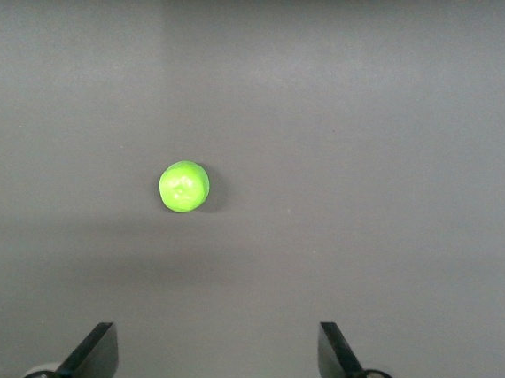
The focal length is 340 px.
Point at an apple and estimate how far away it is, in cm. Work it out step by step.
Pixel: (183, 187)
Edges: (160, 198), (207, 174)
Apparent size = √((207 − 160)² + (198 − 174)²) = 53 px
Actual size ≈ 8.0 cm
Distance from the camera = focal length × actual size / apparent size = 340 × 8.0 / 53 = 51.3 cm
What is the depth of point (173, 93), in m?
0.529
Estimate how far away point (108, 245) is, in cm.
59.6
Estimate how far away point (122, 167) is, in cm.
56.0
